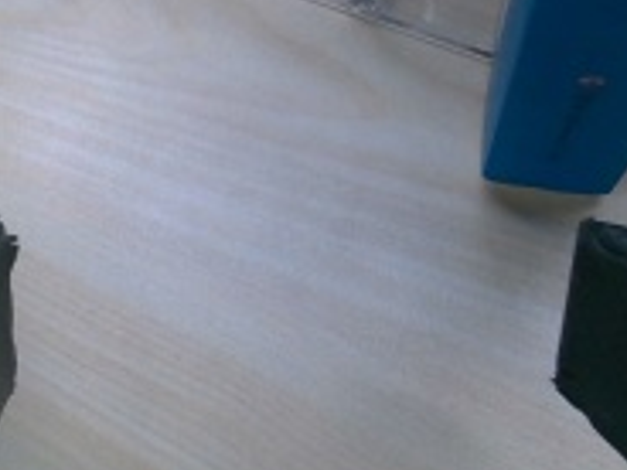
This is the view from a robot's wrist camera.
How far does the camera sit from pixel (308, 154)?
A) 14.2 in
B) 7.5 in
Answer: B) 7.5 in
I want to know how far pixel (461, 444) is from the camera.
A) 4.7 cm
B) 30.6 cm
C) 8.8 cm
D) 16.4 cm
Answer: D) 16.4 cm
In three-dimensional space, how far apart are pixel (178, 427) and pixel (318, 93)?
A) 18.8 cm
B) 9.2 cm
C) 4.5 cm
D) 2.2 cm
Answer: B) 9.2 cm
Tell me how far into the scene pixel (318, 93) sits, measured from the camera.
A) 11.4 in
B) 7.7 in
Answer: B) 7.7 in
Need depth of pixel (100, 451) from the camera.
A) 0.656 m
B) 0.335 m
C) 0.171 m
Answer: C) 0.171 m
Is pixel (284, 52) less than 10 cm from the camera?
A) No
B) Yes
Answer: A) No
